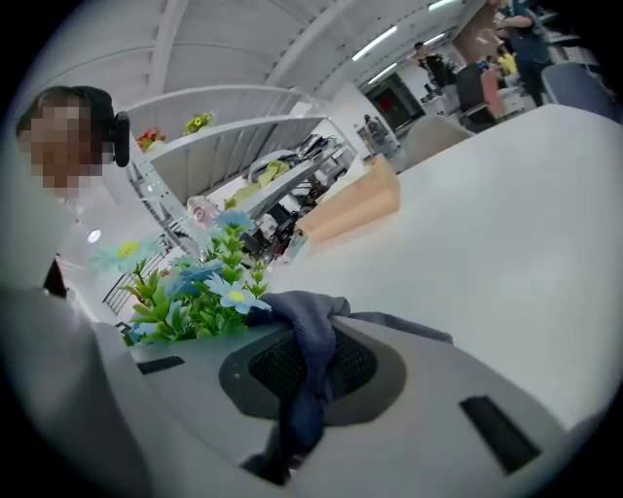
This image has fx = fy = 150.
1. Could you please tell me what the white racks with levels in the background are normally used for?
Storing and displaying items
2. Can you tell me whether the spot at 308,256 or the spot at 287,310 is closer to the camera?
spot at 287,310
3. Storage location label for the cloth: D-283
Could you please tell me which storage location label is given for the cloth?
The storage location label for the cloth is D-283.
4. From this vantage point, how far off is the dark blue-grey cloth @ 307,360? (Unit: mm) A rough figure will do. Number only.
82
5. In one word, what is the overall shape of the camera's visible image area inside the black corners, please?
Round
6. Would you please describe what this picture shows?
A fisheye view of a bright indoor workspace shows a dark cloth draped over a grey surface with a dark vented panel, next to blue flowers with green leaves and a white table, with shelves and people in the background.
